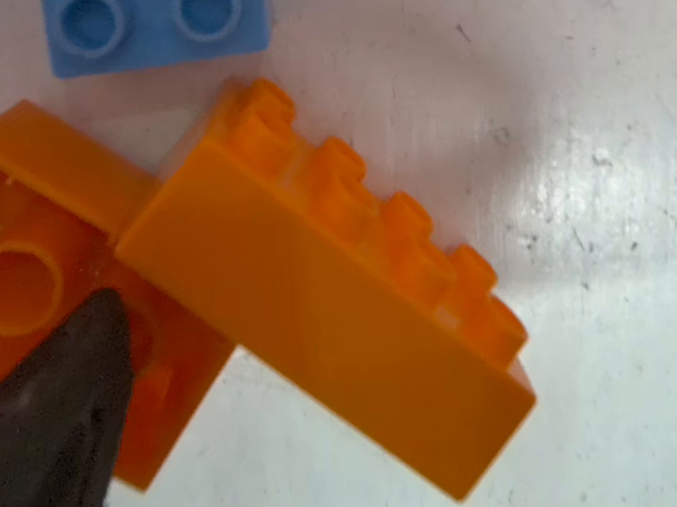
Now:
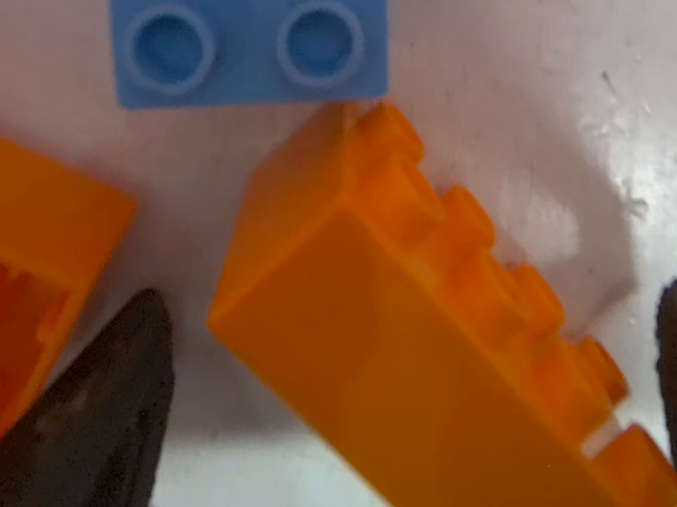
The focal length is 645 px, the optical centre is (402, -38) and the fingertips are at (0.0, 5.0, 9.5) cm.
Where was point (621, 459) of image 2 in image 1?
[477, 321]
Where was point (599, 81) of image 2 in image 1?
[455, 33]
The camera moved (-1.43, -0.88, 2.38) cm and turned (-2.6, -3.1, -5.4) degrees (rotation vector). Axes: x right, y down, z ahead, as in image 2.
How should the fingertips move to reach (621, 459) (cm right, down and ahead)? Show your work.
Same point in image 1: (477, 321)
Lens distortion: small
Corrected for the turn = (477, 321) rotated by (2.6, 3.1, 5.4) degrees = (478, 293)
Parallax in y = 293 - 459 = -166 px
Pixels from centre = 293 - (-38) = 331 px
Depth = (focal length * move down - pixels from centre * move ahead) / parallax = (645 * (-0.88) - 331 * 2.38) / (-166) = (-567.6 - 787.78) / (-166) = -1355.38 / (-166) = 8.2 cm
Right of the camera: about 2.8 cm
Down from the camera: about 5.9 cm
From the fingertips = (right, down, depth) - fingertips = (2.8, 5.9, 8.2) - (0.0, 5.0, 9.5) = (2.8, 0.9, -1.3) cm
Between the fingers? maybe
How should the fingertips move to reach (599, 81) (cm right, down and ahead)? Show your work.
Same point in image 1: (455, 33)
Lens distortion: small
Corrected for the turn = (455, 33) rotated by (2.6, 3.1, 5.4) degrees = (484, 10)
Parallax in x = 484 - 599 = -115 px
Pixels from centre = 484 - 402 = 82 px
Depth = (focal length * move right - pixels from centre * move ahead) / parallax = (645 * (-1.43) - 82 * 2.38) / (-115) = (-922.35 - 195.16) / (-115) = -1117.51 / (-115) = 9.7 cm
Right of the camera = (x - centre x) * depth / focal length = (599 - 402) * 9.7 / 645 = 3.0 cm
Down from the camera = (y - centre y) * depth / focal length = (81 - (-38)) * 9.7 / 645 = 1.8 cm
From the fingertips = (right, down, depth) - fingertips = (3.0, 1.8, 9.7) - (0.0, 5.0, 9.5) = (3.0, -3.2, 0.2) cm
Between the fingers? no
